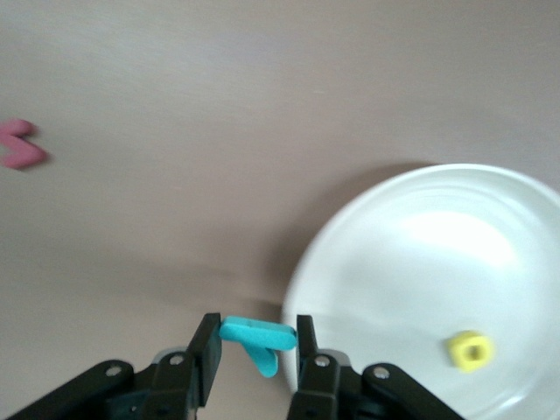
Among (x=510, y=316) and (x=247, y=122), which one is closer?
(x=247, y=122)

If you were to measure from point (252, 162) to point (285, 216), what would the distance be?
4.0 centimetres

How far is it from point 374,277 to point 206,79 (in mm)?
160

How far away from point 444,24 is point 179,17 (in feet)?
0.515

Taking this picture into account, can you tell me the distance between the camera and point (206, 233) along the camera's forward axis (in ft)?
0.699

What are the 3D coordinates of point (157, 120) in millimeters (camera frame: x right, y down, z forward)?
(-74, -55, 202)

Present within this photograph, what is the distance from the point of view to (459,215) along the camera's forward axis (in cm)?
21.2

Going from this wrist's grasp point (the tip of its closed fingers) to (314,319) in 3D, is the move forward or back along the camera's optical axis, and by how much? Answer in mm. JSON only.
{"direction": "forward", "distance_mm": 49}

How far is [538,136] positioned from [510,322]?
4.88 inches

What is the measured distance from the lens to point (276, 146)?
0.207m

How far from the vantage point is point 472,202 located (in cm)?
20.8

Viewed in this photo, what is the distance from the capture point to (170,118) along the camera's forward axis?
0.202 meters

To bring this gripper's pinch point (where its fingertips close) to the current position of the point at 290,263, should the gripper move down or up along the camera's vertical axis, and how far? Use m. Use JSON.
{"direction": "up", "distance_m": 0.026}

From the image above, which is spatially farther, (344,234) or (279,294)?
(279,294)

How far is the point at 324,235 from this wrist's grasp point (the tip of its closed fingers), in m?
0.063

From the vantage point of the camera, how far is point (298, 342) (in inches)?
5.20

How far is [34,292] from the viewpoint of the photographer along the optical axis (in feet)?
0.698

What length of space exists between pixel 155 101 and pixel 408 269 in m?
0.188

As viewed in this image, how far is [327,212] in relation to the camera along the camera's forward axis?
21.5 centimetres

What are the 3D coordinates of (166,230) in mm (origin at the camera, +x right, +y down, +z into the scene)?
(-72, 12, 211)

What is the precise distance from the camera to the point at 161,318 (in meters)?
0.220

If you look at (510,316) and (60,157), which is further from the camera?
(510,316)

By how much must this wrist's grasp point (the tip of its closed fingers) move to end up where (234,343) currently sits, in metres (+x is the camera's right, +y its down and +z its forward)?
(-0.021, 0.028, 0.060)

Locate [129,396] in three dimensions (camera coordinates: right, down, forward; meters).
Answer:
(-0.048, 0.058, 0.105)

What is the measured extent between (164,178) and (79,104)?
65 mm
